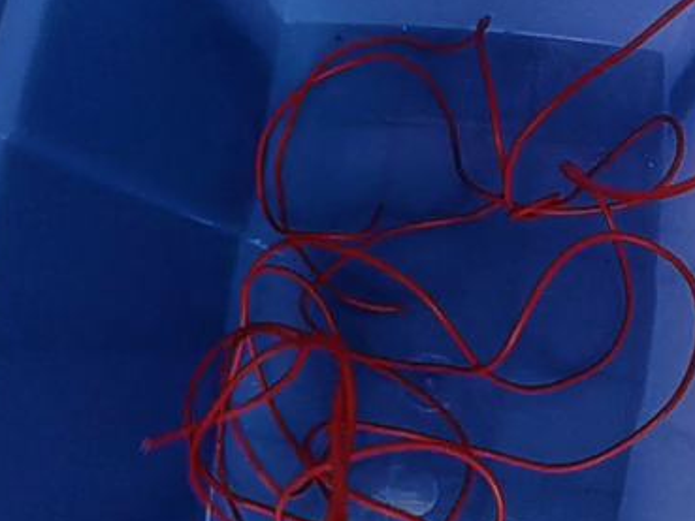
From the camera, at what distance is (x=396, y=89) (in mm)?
197

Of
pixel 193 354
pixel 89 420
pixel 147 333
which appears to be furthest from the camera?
pixel 193 354

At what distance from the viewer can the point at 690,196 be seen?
14.6cm

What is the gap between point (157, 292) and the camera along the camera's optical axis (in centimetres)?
15.4

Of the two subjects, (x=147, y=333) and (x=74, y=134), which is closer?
(x=74, y=134)

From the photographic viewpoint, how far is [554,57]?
186 millimetres

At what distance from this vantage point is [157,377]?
15.8 centimetres

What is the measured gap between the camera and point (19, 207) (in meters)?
0.104

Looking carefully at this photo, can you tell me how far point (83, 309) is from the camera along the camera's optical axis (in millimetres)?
125

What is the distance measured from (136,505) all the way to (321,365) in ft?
0.225

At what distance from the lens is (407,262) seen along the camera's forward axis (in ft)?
0.622

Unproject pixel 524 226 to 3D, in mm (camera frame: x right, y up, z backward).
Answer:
(51, 10, -183)

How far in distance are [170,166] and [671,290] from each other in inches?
5.21

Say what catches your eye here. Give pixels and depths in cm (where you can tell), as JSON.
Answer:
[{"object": "red cables", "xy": [338, 431]}, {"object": "end blue plastic bin", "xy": [80, 281], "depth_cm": 12.3}]

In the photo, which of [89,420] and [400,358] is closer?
[89,420]

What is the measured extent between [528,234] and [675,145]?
5.0 cm

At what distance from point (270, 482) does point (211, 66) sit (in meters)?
0.122

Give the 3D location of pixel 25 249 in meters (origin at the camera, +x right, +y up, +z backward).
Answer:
(-0.058, 0.002, -0.106)
